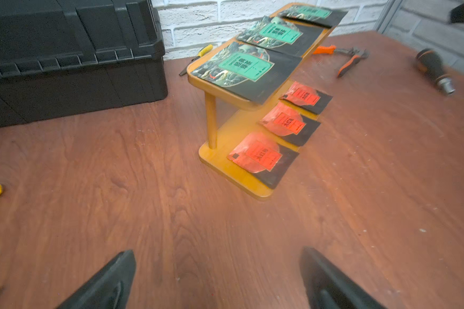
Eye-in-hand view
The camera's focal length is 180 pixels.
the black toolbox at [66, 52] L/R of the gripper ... left
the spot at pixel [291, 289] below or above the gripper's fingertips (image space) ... below
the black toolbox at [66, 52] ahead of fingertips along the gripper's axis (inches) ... 10.7
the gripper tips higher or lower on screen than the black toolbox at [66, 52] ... lower
